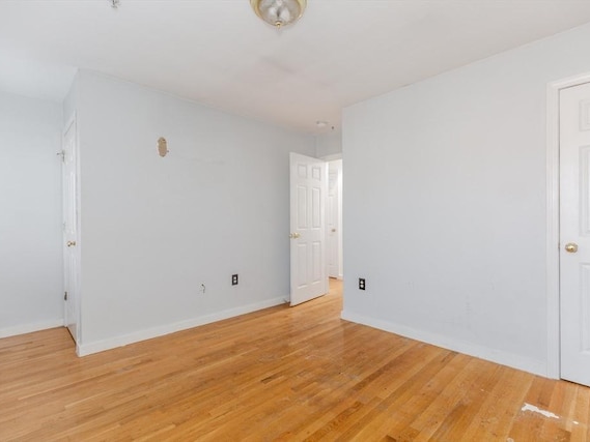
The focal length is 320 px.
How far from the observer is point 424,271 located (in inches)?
114

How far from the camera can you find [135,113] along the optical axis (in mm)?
3064

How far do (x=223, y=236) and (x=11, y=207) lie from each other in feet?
6.81

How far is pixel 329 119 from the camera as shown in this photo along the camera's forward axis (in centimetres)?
401

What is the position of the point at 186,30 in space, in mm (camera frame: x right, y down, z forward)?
(-733, -1291, 2169)

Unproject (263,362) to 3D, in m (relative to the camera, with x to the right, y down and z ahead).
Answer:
(-0.24, 1.13, 2.54)

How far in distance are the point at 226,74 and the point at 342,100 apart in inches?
49.3

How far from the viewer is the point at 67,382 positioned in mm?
2314

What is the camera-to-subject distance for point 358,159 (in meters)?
3.43

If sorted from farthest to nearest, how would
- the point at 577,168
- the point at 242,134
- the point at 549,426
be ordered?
the point at 242,134 → the point at 577,168 → the point at 549,426

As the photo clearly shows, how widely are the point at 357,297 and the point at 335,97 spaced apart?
2152 millimetres

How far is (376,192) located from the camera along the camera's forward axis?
3273mm

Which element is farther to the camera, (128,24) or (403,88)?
(403,88)

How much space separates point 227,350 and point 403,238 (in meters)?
1.93

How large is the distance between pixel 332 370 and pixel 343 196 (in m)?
1.86

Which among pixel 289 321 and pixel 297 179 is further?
pixel 297 179

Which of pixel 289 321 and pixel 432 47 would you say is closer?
pixel 432 47

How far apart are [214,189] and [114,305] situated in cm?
151

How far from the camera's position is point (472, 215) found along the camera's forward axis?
2.60 metres

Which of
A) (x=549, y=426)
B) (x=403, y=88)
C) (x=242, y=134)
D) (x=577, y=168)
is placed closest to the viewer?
(x=549, y=426)

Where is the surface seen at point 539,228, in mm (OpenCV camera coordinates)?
(1786, 52, 2253)

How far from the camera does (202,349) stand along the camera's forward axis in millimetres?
2843

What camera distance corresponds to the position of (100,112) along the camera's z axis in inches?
113
